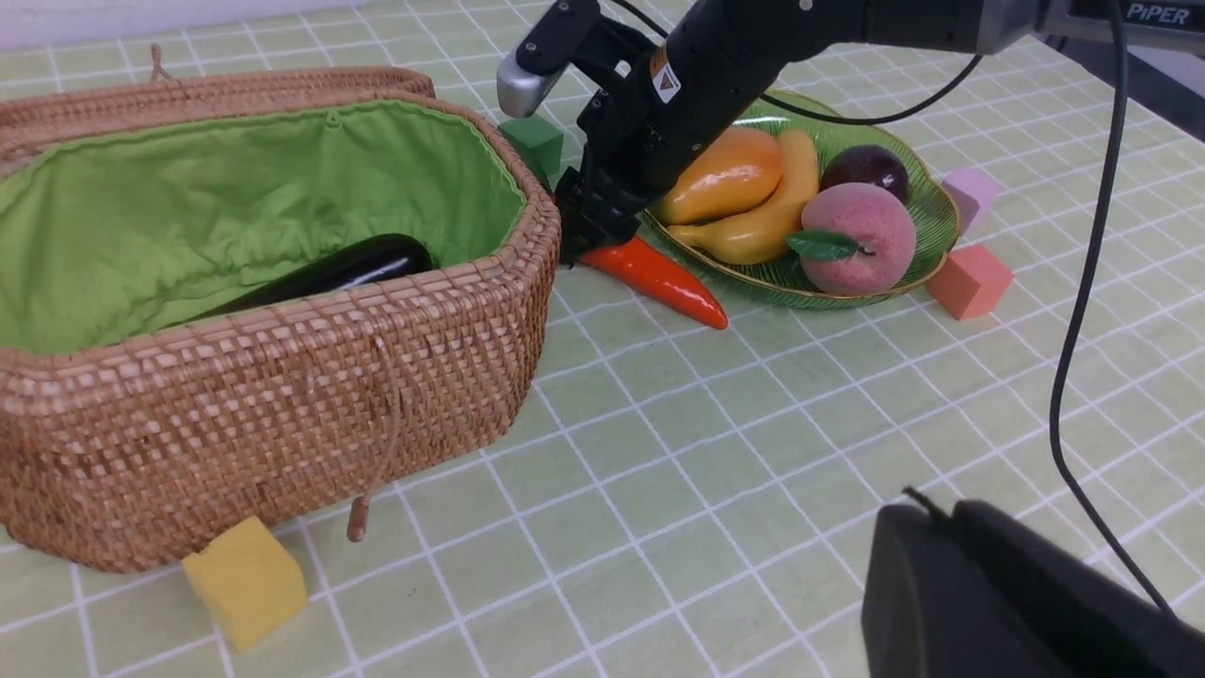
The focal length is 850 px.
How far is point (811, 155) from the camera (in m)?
0.64
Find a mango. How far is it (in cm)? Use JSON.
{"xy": [730, 180], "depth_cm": 58.6}
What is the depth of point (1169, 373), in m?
0.61
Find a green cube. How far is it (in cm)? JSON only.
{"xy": [533, 135], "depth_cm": 61.5}
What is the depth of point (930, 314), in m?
0.62
